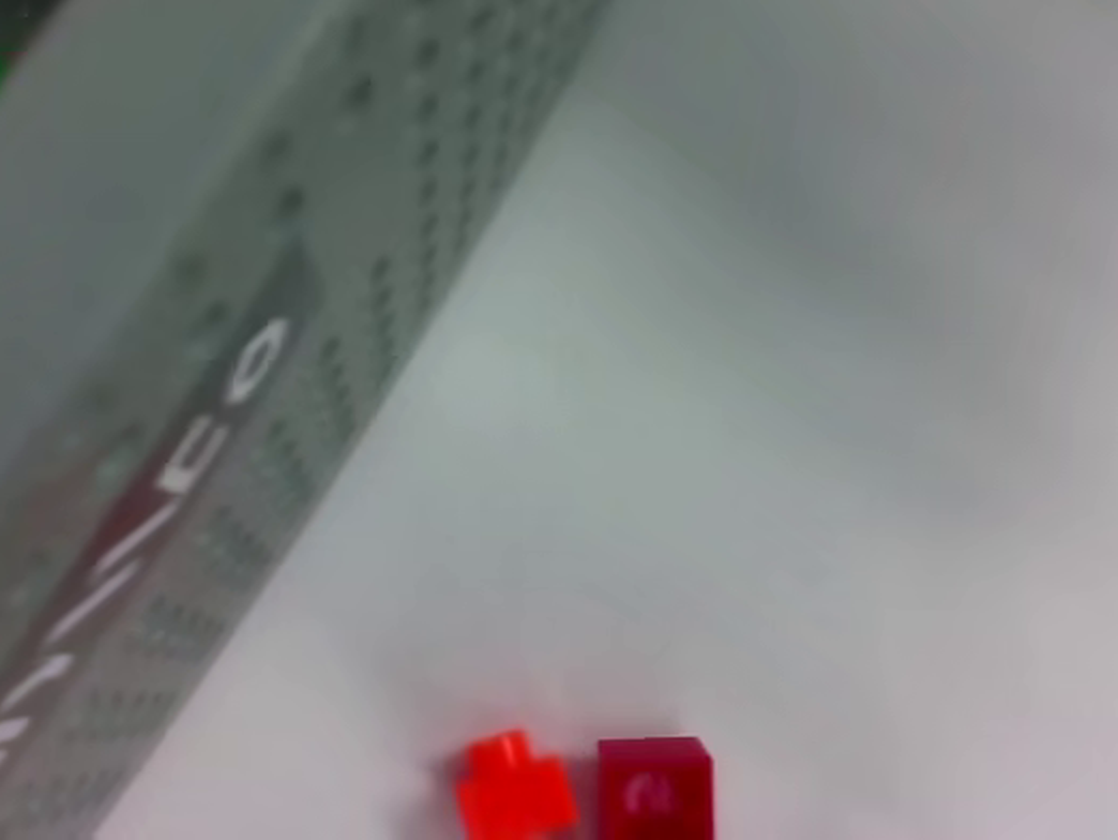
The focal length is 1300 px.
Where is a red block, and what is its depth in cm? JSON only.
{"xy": [656, 785], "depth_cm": 18.9}
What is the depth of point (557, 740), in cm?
19.8
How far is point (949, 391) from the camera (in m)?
0.21
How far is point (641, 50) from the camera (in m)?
0.22
